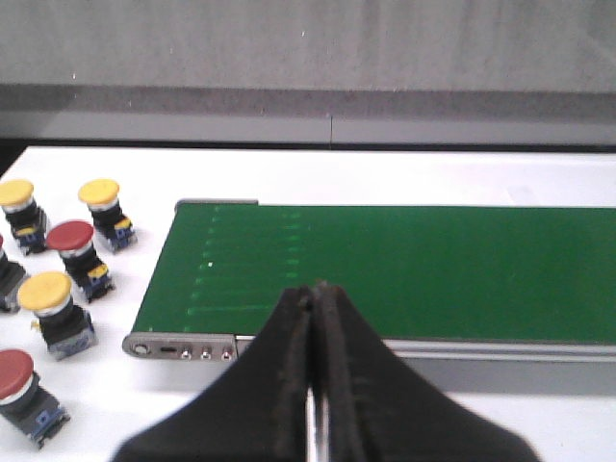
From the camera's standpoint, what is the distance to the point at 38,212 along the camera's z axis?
48.4 cm

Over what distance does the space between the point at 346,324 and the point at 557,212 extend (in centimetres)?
40.9

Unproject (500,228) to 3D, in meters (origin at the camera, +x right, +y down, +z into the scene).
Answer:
(0.171, 0.017, 0.422)

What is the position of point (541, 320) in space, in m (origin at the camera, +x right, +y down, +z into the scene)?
(0.169, 0.080, 0.346)

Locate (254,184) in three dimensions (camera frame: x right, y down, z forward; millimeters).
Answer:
(-67, -31, 585)

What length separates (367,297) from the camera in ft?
1.197

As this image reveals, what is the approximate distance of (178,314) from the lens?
1.154ft

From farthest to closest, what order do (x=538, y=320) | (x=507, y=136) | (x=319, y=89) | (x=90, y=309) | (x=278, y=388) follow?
(x=507, y=136), (x=319, y=89), (x=90, y=309), (x=538, y=320), (x=278, y=388)

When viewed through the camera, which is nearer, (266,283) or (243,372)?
(243,372)

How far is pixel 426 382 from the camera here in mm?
74

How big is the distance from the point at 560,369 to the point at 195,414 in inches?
16.15

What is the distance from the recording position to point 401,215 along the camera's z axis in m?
0.437

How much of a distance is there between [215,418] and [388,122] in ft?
1.904

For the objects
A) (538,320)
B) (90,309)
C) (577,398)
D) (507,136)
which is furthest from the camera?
(507,136)

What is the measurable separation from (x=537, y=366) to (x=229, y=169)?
15.91 inches

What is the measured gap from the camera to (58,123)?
0.637 meters

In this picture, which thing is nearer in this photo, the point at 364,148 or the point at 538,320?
the point at 538,320

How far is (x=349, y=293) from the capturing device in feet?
1.209

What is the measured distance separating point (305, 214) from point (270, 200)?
0.129m

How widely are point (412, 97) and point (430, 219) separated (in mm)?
213

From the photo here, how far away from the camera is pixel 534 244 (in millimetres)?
406

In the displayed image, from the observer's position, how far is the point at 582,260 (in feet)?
1.285

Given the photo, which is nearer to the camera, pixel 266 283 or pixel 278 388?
pixel 278 388
